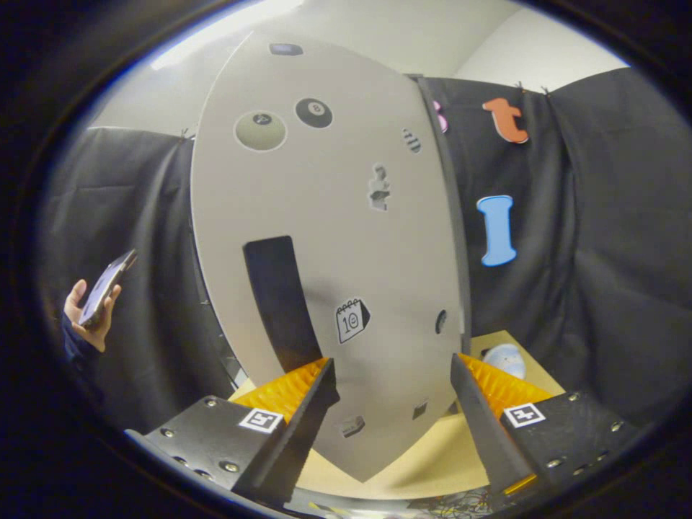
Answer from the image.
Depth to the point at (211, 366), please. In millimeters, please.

877 mm.

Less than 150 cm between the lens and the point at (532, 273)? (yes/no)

Yes.

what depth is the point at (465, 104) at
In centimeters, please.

69.8 cm.

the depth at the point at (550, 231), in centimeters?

74.2 cm.

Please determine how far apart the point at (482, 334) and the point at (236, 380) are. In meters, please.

1.269 m.

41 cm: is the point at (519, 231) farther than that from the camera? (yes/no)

Yes.

